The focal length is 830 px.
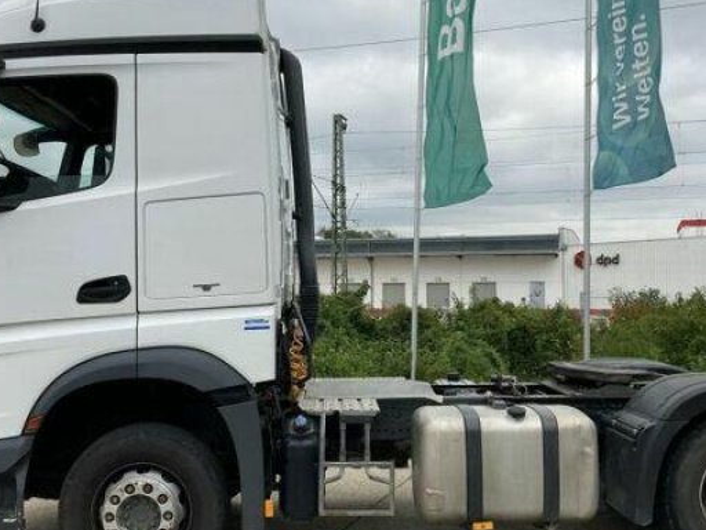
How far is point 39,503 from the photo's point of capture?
681 centimetres

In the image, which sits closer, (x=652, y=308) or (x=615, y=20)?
(x=615, y=20)

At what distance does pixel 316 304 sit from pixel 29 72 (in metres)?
2.17

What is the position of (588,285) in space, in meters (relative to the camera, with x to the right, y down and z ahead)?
(3.10, 0.26, 10.89)

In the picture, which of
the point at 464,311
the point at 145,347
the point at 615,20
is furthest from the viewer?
the point at 464,311

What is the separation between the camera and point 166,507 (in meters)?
4.51

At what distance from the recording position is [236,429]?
4460mm

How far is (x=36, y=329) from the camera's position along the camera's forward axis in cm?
449

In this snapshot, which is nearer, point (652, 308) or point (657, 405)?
point (657, 405)

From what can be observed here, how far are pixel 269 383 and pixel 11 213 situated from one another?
1625mm

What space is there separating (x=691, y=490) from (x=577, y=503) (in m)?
0.65

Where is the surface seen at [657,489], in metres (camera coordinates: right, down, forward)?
(1.74, 1.28, 4.72)

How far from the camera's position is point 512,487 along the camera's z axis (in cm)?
460

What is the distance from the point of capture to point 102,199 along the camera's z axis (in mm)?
4474

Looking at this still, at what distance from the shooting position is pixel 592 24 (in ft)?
34.9

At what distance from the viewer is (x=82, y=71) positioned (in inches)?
180

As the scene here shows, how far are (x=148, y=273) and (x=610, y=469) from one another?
114 inches

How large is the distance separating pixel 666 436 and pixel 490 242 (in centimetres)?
5613

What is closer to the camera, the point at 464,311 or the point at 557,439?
the point at 557,439

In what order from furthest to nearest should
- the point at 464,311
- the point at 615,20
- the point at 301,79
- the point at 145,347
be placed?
the point at 464,311, the point at 615,20, the point at 301,79, the point at 145,347

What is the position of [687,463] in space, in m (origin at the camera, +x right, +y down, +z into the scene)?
(1.89, 1.12, 4.64)

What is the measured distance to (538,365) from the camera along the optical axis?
14.6 metres

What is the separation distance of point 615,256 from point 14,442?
64520mm
